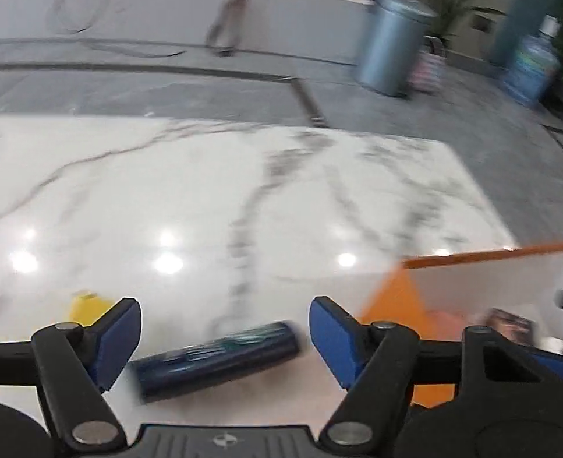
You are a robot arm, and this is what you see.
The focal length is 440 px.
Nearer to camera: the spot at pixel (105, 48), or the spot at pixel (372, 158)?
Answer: spot at pixel (372, 158)
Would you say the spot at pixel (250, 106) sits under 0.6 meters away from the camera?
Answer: No
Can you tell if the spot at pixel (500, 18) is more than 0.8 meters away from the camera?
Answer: Yes
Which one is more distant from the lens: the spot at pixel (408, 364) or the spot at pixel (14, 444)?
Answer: spot at pixel (408, 364)
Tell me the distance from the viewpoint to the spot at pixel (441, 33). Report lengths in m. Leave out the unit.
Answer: 1.8
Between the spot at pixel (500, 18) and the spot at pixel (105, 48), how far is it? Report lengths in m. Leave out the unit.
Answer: 2.1
